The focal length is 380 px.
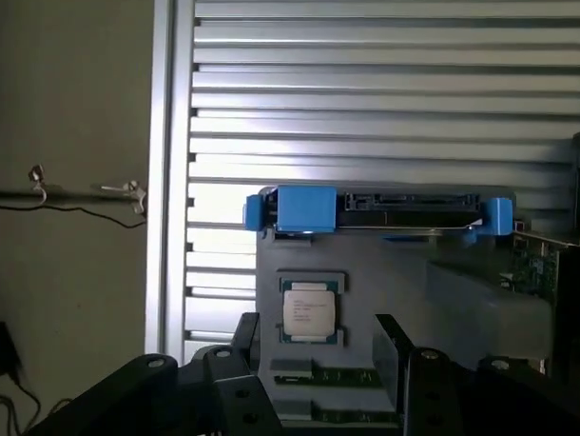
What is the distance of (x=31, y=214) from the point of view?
1.23 meters

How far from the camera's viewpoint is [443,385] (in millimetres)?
88

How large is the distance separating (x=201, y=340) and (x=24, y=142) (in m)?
1.25

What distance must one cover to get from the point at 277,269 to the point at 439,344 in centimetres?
15.0

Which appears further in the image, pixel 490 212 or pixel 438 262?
pixel 438 262

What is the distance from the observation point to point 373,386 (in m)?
0.30

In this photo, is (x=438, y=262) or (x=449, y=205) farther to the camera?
(x=438, y=262)

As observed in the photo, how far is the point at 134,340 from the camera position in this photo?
1195 mm

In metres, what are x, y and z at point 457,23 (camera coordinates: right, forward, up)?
(0.142, 0.314, 0.164)

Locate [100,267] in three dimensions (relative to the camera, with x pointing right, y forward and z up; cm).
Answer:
(-61.5, 120.2, -16.2)

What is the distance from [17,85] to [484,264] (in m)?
1.48

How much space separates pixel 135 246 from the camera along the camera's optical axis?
1187 millimetres

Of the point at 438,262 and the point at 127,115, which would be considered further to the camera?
the point at 127,115

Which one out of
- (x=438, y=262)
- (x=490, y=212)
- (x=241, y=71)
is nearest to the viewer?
(x=490, y=212)

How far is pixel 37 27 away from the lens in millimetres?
1214

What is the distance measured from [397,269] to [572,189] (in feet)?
0.51

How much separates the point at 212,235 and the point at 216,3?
0.673 ft

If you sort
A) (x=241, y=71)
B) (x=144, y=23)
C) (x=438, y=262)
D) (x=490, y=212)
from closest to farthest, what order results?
(x=490, y=212) < (x=438, y=262) < (x=241, y=71) < (x=144, y=23)

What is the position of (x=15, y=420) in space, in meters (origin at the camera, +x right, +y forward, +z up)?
(-0.924, 1.239, -0.681)

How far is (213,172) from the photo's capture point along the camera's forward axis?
0.33 meters

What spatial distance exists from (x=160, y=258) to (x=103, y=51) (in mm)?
1140

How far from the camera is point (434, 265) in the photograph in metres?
0.30

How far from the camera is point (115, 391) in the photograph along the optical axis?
83 millimetres
